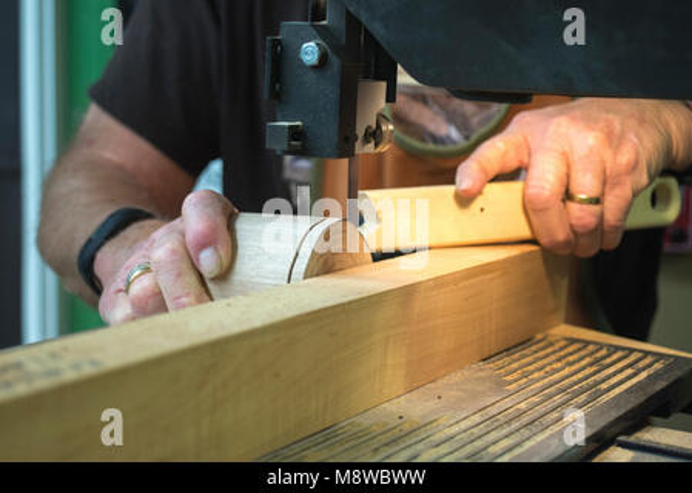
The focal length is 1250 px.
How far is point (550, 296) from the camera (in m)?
1.04
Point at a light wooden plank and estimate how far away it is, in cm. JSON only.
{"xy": [480, 214], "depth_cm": 101.6}
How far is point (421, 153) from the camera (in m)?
1.33
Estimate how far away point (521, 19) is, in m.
0.74
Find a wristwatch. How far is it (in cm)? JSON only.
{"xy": [102, 239], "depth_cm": 111.0}
